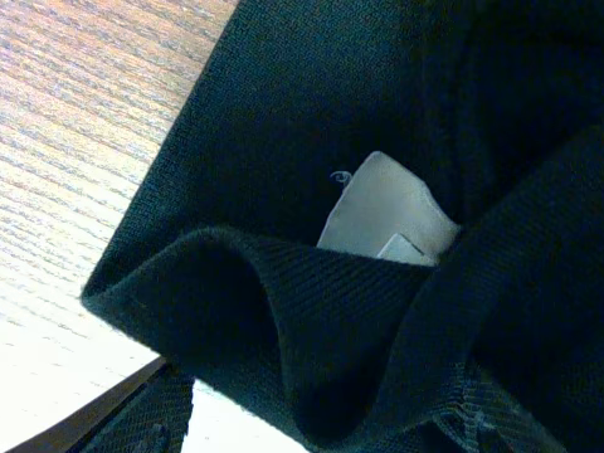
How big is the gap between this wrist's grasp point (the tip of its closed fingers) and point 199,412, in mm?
39

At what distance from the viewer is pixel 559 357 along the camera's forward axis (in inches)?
3.38

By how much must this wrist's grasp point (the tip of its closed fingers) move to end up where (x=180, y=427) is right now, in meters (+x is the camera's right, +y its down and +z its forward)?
(-0.032, 0.013, 0.002)

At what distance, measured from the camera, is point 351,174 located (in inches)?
3.58

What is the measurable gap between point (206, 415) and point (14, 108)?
8.9 centimetres

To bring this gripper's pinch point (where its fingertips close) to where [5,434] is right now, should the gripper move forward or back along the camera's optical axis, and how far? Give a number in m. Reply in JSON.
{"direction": "forward", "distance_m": 0.028}

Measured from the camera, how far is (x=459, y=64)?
0.266 ft

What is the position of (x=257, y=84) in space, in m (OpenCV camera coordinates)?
(-0.009, -0.030, 0.088)

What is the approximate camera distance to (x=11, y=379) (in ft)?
0.38

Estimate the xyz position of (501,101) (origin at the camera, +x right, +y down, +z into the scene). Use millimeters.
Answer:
(42, -26, 83)

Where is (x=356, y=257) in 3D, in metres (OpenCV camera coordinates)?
(0.011, 0.006, 0.083)

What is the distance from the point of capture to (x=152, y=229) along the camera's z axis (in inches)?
3.68

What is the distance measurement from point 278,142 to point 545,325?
71 mm

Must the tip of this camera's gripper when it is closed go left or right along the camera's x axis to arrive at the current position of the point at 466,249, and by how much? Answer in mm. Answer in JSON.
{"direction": "right", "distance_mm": 30}

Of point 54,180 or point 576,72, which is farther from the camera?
point 54,180

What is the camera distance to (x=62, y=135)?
9.6cm

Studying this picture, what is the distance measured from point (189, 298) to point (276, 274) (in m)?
0.02

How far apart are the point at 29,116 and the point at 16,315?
0.05 metres

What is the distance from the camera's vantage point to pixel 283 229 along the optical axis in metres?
0.09

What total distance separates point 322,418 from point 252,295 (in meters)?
0.03

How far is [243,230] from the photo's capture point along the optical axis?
0.09 m

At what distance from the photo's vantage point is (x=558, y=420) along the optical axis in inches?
2.42

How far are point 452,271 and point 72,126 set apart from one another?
0.09 metres
